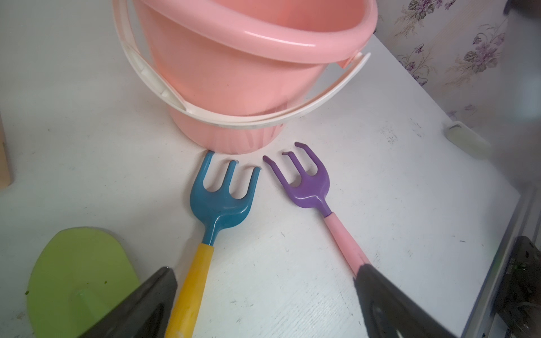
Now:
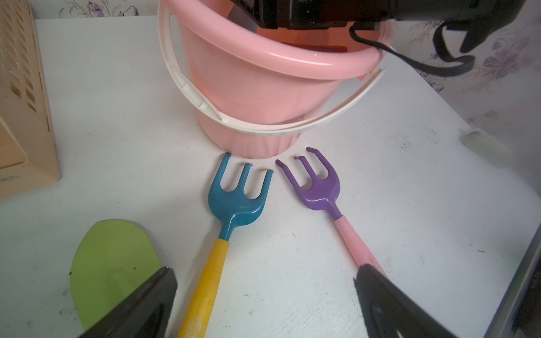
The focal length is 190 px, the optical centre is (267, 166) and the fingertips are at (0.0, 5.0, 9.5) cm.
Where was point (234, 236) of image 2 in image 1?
[219, 240]
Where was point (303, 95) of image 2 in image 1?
[284, 82]
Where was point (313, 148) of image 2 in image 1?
[301, 143]
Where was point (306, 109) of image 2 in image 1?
[288, 97]
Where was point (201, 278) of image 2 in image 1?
[183, 288]
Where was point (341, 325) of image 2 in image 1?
[332, 325]
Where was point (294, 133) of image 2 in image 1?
[276, 124]
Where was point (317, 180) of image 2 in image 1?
[307, 176]
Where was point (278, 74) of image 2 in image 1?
[255, 57]
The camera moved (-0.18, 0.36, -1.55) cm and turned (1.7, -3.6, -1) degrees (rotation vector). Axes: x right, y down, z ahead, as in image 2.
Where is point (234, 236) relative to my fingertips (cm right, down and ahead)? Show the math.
Same point in image 1: (219, 240)
Lens distortion: small
With the camera's turn undone = (219, 240) rotated by (-1.7, 3.6, 1) degrees = (230, 245)
Parallax in y = 245 − 236 = 9 px, too small to triangulate
Depth ≈ 23.7 cm
Right of the camera ≈ -4.1 cm
Down from the camera ≈ 8.1 cm
Offset = (right, down, depth) − fingertips = (-4.1, 8.1, 23.7) − (0.0, 5.0, 9.5) = (-4.1, 3.1, 14.2) cm
Would the fingertips close on that exact spot? no
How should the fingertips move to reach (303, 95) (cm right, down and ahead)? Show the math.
Same point in image 1: (284, 82)
Lens distortion: small
With the camera's turn undone = (284, 82) rotated by (-1.7, 3.6, 1) degrees = (297, 88)
Parallax in y = 88 − 95 = -7 px, too small to triangulate
Depth ≈ 16.3 cm
Right of the camera ≈ 3.1 cm
Down from the camera ≈ -5.7 cm
Offset = (right, down, depth) − fingertips = (3.1, -5.7, 16.3) − (0.0, 5.0, 9.5) = (3.1, -10.7, 6.8) cm
Would the fingertips close on that exact spot? no
